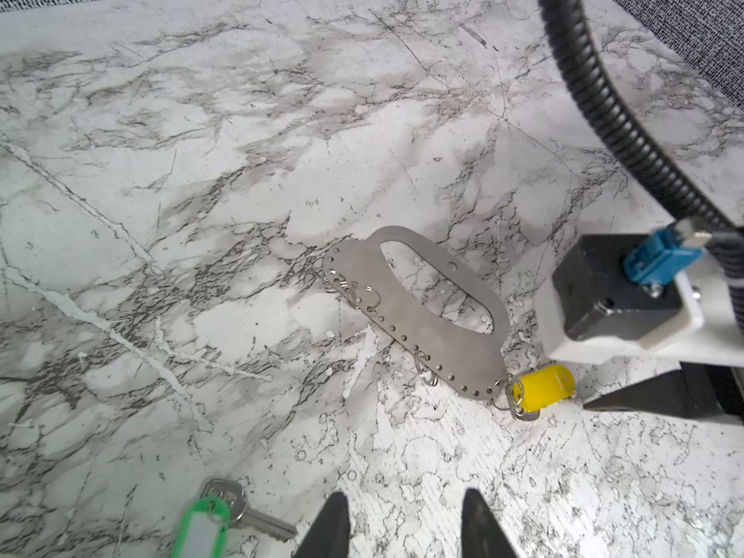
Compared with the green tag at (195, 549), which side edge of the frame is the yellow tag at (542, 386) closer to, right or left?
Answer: right
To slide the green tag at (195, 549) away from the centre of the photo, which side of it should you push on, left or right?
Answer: right
